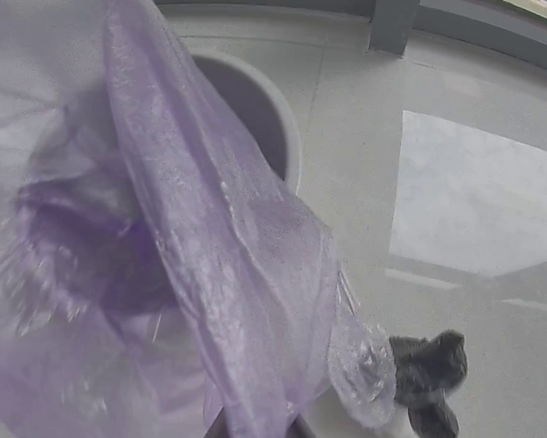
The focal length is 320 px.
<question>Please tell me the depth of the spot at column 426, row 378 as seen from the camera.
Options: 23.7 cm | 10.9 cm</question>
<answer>23.7 cm</answer>
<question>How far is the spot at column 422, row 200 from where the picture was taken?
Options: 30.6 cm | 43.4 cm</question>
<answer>43.4 cm</answer>
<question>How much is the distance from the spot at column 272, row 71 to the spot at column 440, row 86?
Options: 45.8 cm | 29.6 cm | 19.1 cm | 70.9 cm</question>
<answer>29.6 cm</answer>
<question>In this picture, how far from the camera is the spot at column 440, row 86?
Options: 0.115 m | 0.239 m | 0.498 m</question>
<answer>0.498 m</answer>
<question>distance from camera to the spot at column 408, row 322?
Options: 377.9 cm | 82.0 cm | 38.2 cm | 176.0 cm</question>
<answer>38.2 cm</answer>
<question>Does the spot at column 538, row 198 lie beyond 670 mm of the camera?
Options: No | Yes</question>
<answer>No</answer>
